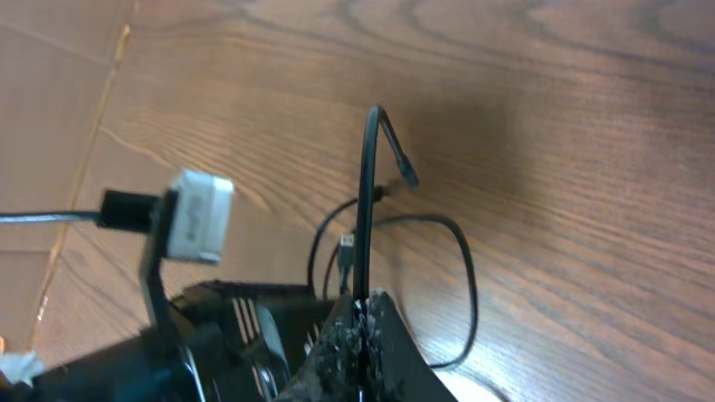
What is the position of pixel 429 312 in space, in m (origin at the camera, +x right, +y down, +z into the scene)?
(0.065, 0.097, 0.311)

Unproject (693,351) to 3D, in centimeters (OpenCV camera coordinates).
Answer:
(21.0, 9.4, 22.3)

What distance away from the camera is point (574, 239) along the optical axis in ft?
0.865

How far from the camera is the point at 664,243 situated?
23.7 cm

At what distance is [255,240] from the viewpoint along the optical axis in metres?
0.433

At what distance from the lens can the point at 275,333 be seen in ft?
0.445

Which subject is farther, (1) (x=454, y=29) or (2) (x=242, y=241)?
(2) (x=242, y=241)

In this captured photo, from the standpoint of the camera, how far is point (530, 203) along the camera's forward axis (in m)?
0.283

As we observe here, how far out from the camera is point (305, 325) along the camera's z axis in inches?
5.57

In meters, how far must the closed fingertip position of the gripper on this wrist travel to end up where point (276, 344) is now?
0.056

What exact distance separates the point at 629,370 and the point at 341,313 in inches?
10.11

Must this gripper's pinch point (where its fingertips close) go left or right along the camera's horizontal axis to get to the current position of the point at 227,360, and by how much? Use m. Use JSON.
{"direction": "left", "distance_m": 0.051}

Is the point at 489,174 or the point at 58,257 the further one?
the point at 58,257

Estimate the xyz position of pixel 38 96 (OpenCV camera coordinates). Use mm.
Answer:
(-545, -177, 620)

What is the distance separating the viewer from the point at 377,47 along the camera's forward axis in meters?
0.381

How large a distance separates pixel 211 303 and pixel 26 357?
0.818 metres

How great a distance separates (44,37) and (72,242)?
365 millimetres

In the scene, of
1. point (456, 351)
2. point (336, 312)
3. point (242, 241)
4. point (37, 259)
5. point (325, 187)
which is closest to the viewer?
point (336, 312)

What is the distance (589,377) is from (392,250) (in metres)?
0.173

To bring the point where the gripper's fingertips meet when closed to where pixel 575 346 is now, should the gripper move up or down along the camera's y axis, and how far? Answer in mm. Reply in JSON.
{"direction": "down", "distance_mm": 69}

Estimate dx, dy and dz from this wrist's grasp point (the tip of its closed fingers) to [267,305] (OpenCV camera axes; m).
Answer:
(-0.034, 0.007, 0.049)

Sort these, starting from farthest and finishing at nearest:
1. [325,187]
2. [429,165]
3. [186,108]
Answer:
[186,108] → [325,187] → [429,165]

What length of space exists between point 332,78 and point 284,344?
1.089ft

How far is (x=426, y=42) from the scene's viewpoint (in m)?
0.352

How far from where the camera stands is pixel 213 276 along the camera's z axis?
0.462m

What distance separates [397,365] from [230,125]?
479 mm

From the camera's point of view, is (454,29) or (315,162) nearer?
(454,29)
